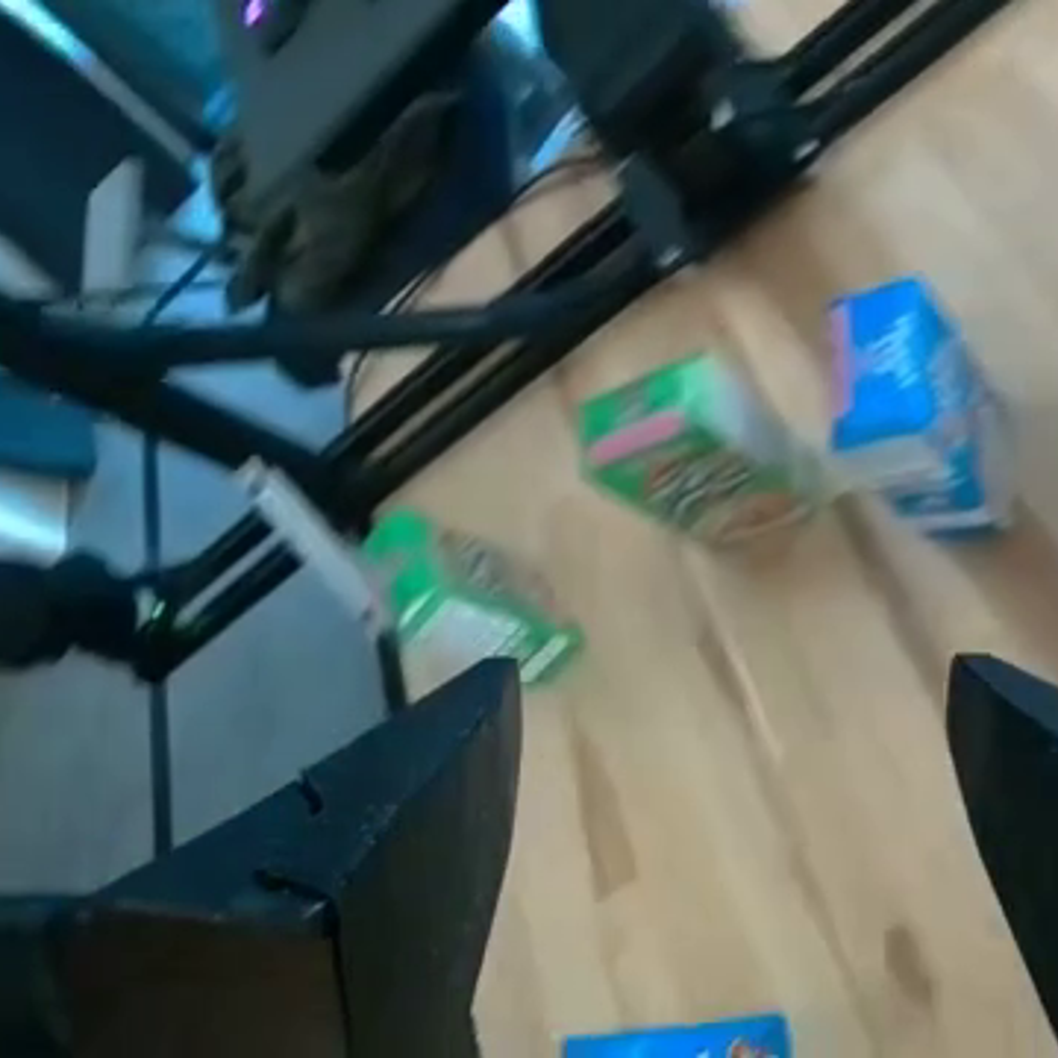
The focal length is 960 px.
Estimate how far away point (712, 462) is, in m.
0.47
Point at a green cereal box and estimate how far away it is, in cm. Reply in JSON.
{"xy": [692, 454], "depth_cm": 45.7}
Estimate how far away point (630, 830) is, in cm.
52.5
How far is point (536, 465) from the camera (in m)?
0.66
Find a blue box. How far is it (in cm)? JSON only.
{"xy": [921, 430], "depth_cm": 37.3}
